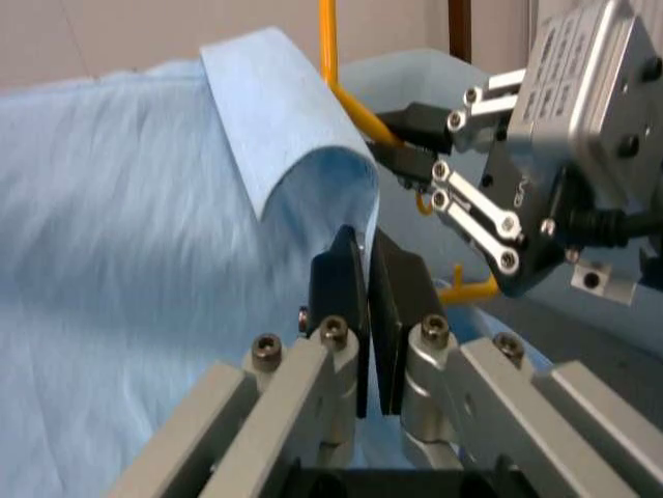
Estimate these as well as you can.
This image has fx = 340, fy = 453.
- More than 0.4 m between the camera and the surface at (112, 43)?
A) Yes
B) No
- A
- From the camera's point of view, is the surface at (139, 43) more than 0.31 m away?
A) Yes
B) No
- A
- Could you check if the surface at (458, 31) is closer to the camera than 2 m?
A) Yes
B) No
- A
